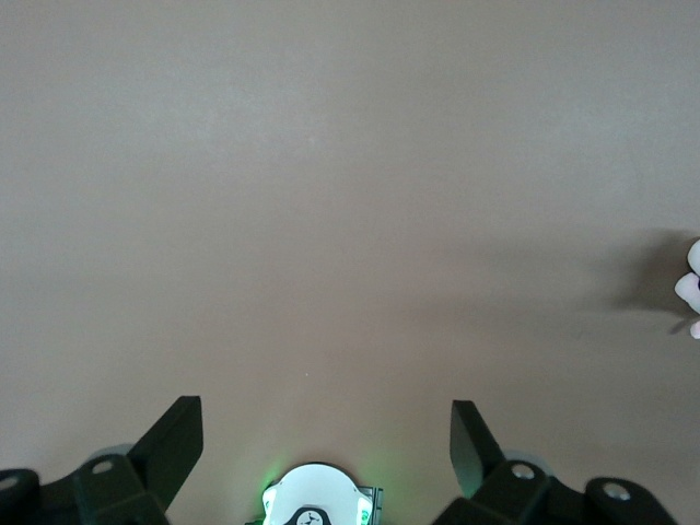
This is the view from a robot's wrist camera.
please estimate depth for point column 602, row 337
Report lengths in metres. Around 0.609 m
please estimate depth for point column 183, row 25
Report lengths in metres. Around 0.552 m
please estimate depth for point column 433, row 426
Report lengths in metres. Around 0.657 m
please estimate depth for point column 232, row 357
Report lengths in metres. Around 0.653 m
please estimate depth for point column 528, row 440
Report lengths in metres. Around 0.651 m
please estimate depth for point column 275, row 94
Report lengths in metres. Around 0.564 m
